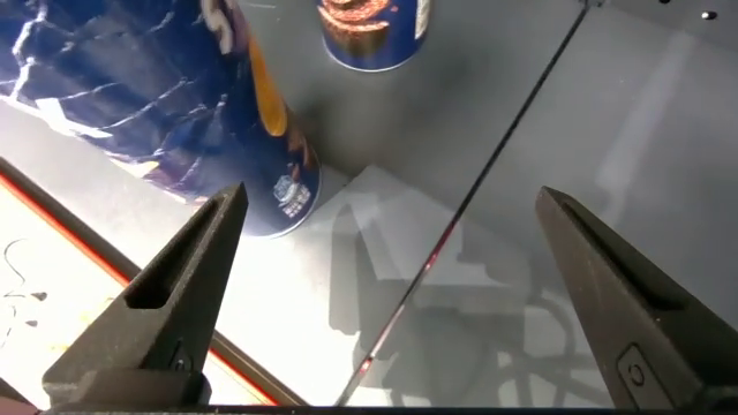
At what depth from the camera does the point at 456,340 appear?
7.36 inches

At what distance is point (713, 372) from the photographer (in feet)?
0.205

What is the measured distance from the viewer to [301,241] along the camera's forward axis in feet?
0.692

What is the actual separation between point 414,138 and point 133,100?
159 millimetres

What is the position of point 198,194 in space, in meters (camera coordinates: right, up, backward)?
(-0.069, 0.004, -0.153)

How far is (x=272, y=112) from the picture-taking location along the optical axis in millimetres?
151

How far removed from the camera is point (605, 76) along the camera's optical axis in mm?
235

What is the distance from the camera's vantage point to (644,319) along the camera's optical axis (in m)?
0.073

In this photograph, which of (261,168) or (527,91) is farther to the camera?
(527,91)

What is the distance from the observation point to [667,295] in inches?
3.05

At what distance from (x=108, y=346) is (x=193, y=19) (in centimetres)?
7.8

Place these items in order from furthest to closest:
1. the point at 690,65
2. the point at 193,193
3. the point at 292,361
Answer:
1. the point at 690,65
2. the point at 292,361
3. the point at 193,193

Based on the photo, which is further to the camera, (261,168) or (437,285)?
(437,285)

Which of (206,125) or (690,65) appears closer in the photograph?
(206,125)

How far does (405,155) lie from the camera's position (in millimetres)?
226

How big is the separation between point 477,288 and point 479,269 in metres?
0.010

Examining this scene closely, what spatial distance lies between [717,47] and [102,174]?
385 mm

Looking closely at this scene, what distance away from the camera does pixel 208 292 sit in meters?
0.091

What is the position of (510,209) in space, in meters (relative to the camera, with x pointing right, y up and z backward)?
(0.078, -0.003, -0.210)

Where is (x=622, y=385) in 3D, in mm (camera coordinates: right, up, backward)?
(54, -39, -80)

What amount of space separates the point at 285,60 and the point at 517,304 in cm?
21.0

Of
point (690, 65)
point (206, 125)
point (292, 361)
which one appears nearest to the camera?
point (206, 125)

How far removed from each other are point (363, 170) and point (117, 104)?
0.142 metres
